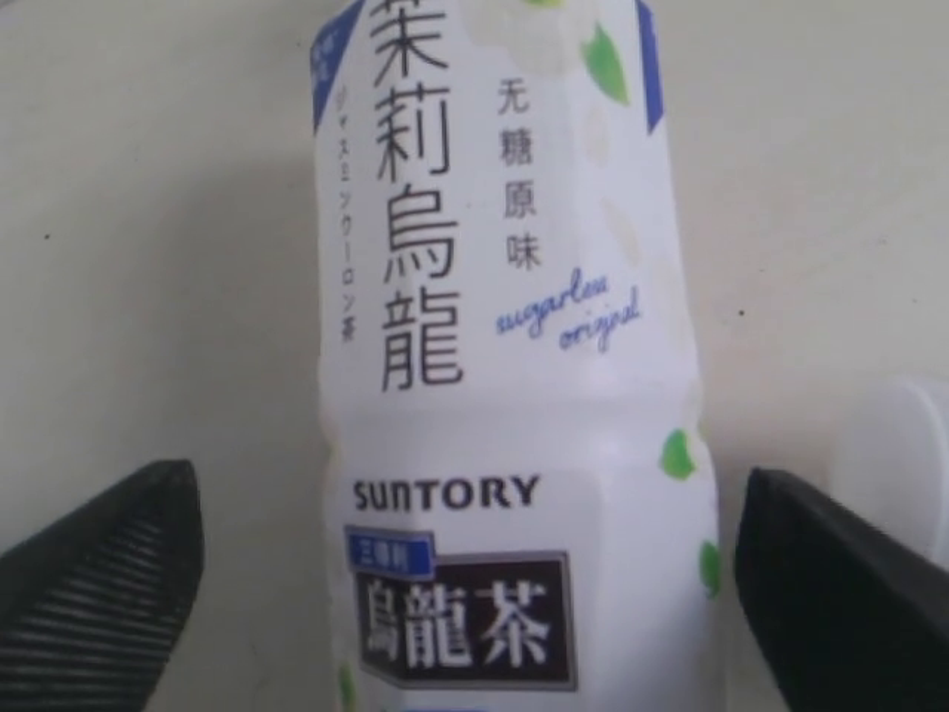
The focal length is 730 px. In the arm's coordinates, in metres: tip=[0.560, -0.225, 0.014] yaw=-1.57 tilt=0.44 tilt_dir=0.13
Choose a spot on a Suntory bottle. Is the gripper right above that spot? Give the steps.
Suntory bottle: pixel (504, 371)
Going straight down, the gripper lands at: (481, 517)
Gap right in the image ≈ 0.004 m
Gap up in the image ≈ 0.023 m
Image right, in the arm's axes = (cos(yaw), sin(yaw)) = (cos(-1.57), sin(-1.57)) = (0.001, -1.000)
Image up, in the arm's axes = (-sin(yaw), cos(yaw)) = (1.000, 0.001)
Move = gap right * image right + gap up * image up = 0.004 * (0.001, -1.000) + 0.023 * (1.000, 0.001) = (0.023, -0.004) m
Target = tip + move = (0.560, -0.225) + (0.023, -0.004) = (0.583, -0.229) m
Distance to move = sqrt(0.023^2 + (-0.004)^2) = 0.023 m
Lined up (within 0.02 m)? 0.023 >= 0.02, so no
